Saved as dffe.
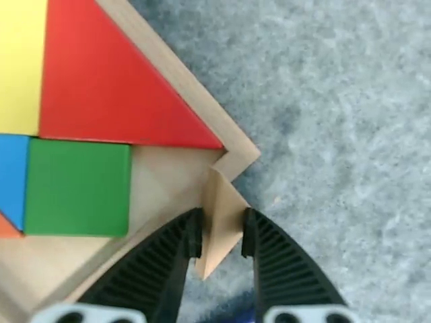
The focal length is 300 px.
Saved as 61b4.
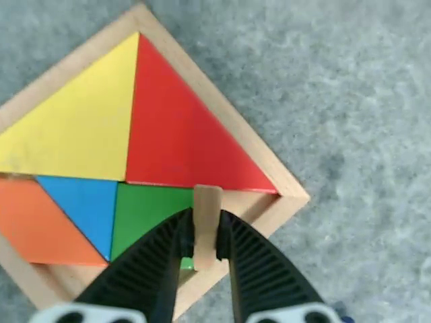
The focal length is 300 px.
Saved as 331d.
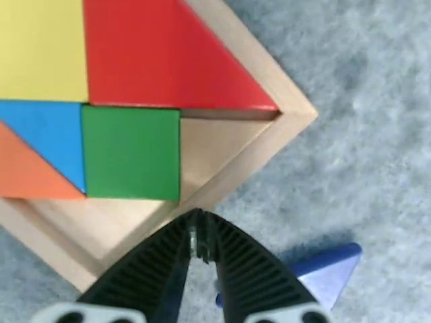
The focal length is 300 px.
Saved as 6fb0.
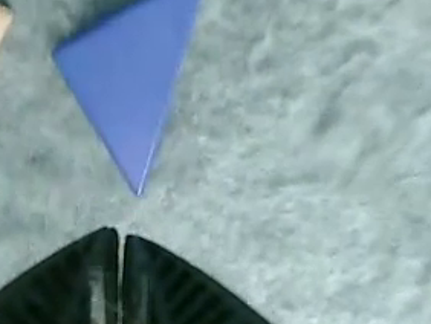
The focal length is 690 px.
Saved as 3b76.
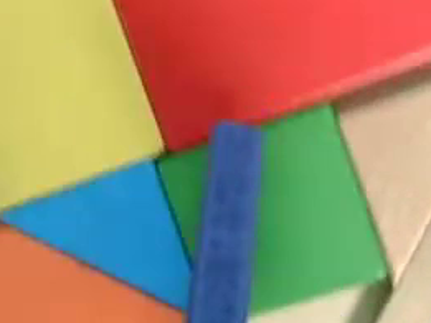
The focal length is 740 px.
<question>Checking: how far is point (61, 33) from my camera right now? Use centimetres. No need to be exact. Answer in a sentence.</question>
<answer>The distance from the camera to point (61, 33) is 15 cm.</answer>
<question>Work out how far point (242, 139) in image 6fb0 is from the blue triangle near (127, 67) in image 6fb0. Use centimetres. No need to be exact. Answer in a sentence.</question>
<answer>Measured point to point, point (242, 139) in image 6fb0 and the blue triangle near (127, 67) in image 6fb0 are 4 cm apart.</answer>
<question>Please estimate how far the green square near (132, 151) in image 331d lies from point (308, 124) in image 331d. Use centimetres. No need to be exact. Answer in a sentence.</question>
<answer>The estimated distance from point (308, 124) in image 331d to the green square near (132, 151) in image 331d is 7 cm.</answer>
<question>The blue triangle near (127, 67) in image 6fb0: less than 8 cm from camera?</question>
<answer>nope</answer>
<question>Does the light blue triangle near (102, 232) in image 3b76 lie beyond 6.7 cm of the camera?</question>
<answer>yep</answer>
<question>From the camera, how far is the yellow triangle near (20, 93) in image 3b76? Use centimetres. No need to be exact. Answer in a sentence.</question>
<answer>Along the camera's viewing axis, the yellow triangle near (20, 93) in image 3b76 is 15 cm out.</answer>
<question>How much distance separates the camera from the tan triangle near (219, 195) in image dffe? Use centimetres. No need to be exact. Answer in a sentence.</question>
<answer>The camera is separated from the tan triangle near (219, 195) in image dffe by 11 cm.</answer>
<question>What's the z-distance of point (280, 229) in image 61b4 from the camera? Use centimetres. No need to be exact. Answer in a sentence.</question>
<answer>Looking through the camera, point (280, 229) in image 61b4 is about 15 cm away.</answer>
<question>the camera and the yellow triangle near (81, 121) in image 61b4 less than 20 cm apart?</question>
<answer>yep</answer>
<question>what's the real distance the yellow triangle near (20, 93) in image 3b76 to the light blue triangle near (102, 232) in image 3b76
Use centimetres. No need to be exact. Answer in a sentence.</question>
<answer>A string stretched from the yellow triangle near (20, 93) in image 3b76 to the light blue triangle near (102, 232) in image 3b76 would measure 3 cm.</answer>
